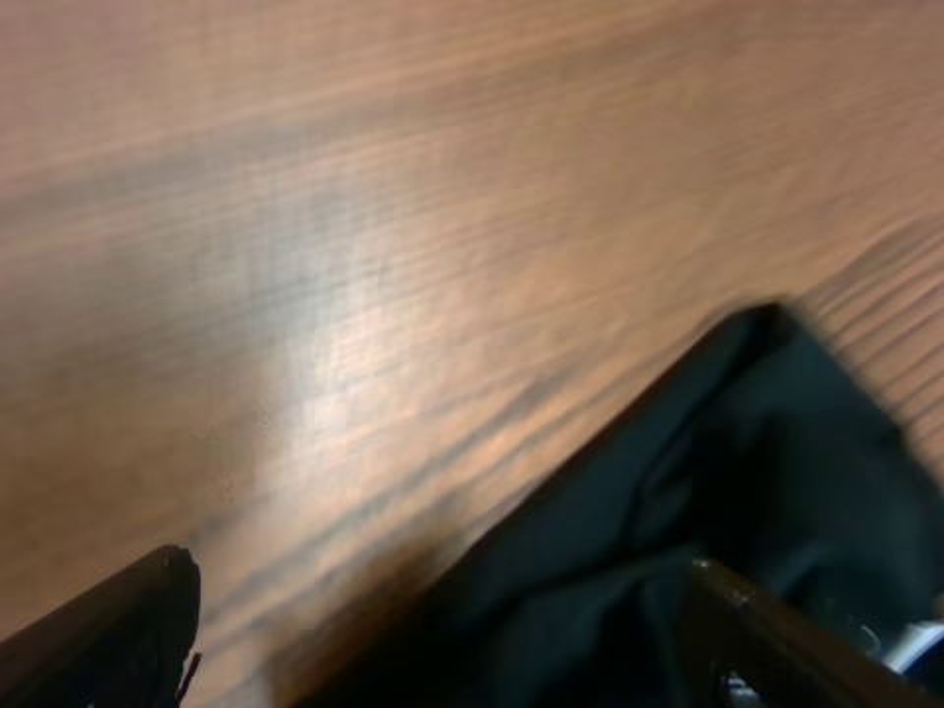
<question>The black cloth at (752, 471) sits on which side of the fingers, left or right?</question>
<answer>right</answer>
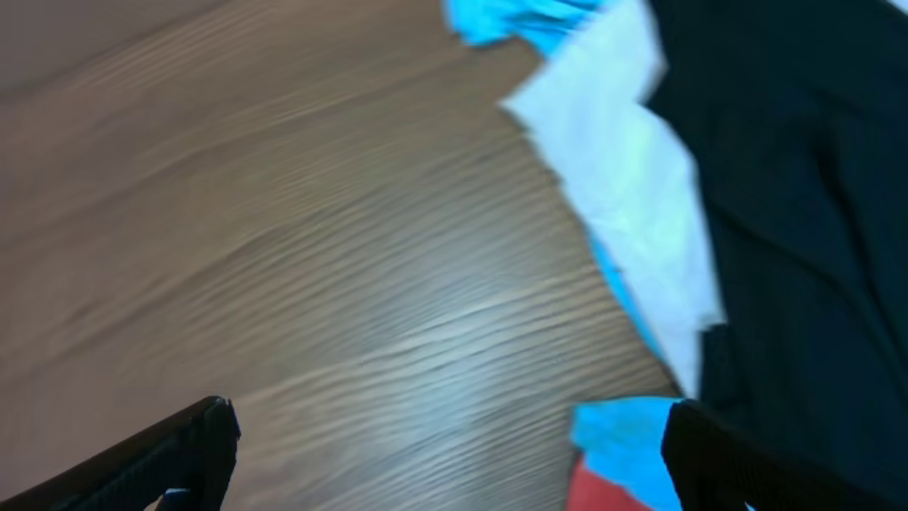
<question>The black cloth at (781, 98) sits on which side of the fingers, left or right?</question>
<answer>right</answer>
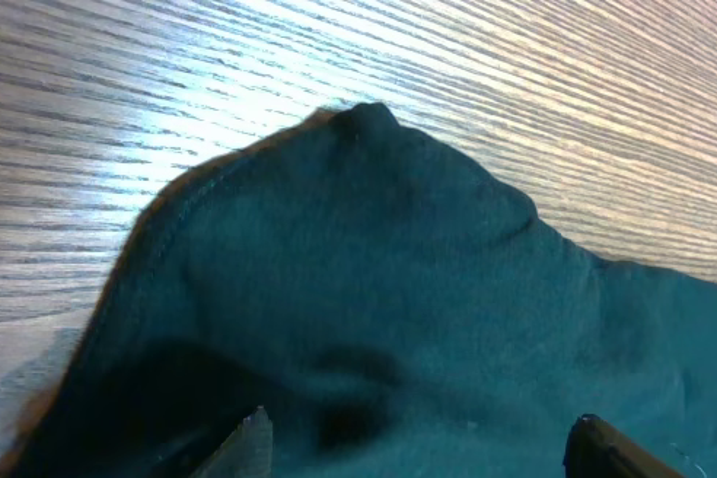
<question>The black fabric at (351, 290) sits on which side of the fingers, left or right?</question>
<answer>left</answer>
